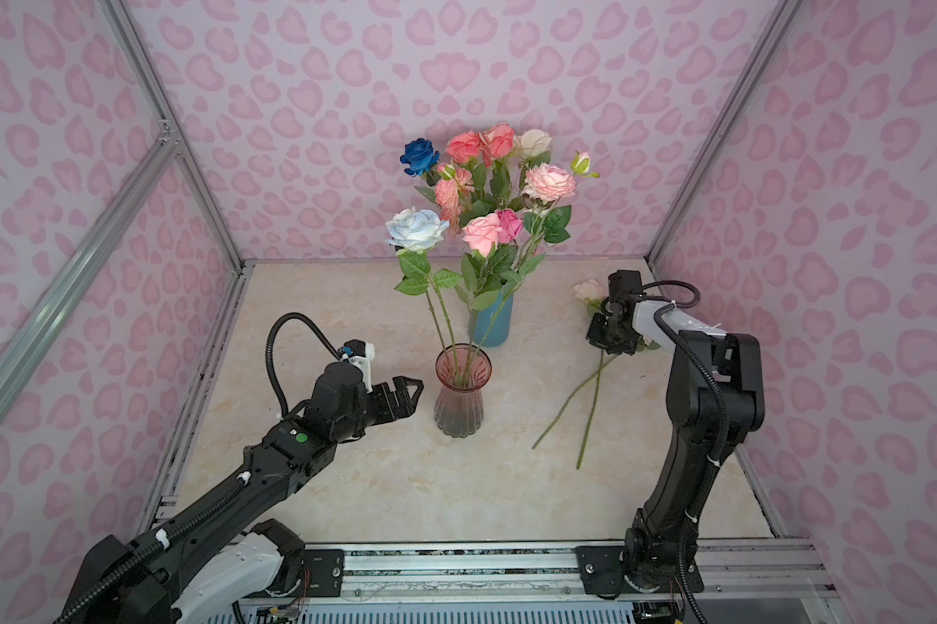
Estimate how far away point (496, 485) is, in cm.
84.6
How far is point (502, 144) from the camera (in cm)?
79.3
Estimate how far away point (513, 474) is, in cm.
85.8
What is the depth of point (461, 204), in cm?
79.2
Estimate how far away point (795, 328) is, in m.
0.81
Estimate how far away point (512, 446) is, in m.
0.89
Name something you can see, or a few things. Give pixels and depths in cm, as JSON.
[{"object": "coral pink artificial rose", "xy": [462, 146], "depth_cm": 81.4}, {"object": "pink carnation spray stem", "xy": [449, 191], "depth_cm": 76.3}, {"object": "red ribbed glass vase", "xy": [462, 369], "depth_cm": 82.2}, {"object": "blue artificial rose", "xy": [421, 157], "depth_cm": 79.3}]
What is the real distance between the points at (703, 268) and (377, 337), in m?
0.82
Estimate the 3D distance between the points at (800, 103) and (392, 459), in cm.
101.1
